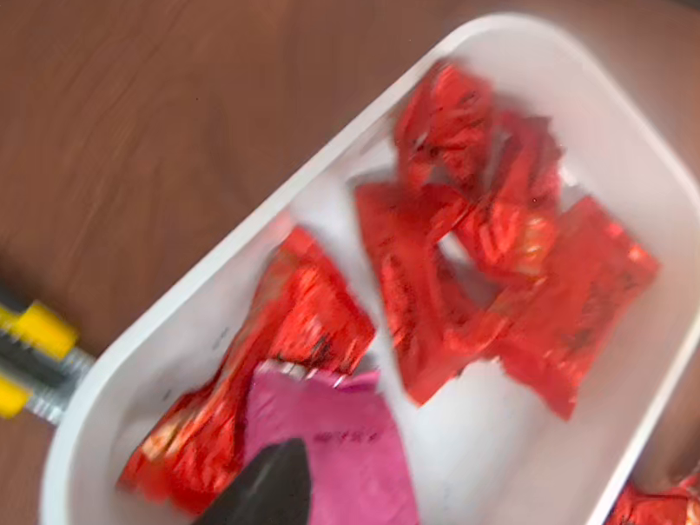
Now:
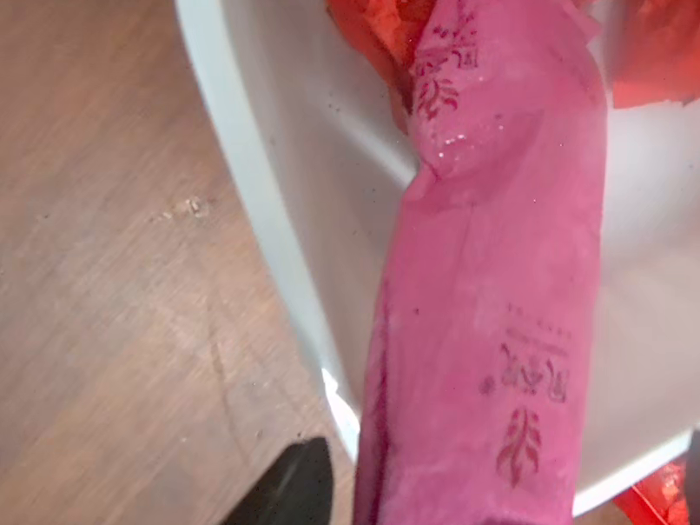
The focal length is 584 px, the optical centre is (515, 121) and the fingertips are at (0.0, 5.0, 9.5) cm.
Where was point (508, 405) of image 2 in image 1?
out of view
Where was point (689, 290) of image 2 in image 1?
[533, 496]
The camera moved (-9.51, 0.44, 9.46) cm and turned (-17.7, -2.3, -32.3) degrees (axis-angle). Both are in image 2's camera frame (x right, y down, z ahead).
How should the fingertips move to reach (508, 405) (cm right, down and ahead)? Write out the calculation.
Match in image 1: out of view, so can't triangulate
Depth: about 9.1 cm
Right of the camera: about -0.1 cm
Down from the camera: about 4.1 cm
From the fingertips = (right, down, depth) - fingertips = (-0.1, 4.1, 9.1) - (0.0, 5.0, 9.5) = (-0.1, -0.9, -0.4) cm
Between the fingers? maybe
